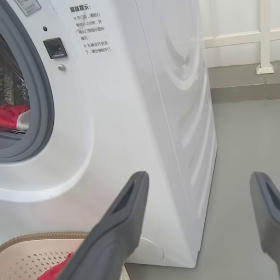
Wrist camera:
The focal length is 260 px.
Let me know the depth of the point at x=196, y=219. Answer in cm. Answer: Around 48.3 cm.
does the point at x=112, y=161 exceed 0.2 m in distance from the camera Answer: Yes.
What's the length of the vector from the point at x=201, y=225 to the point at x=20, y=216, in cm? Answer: Straight line: 35.5 cm.
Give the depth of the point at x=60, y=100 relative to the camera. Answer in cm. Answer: That's 34.9 cm.
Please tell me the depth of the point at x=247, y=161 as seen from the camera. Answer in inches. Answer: Looks like 26.9 in.
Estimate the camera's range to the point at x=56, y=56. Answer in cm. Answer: Estimated at 30.9 cm.
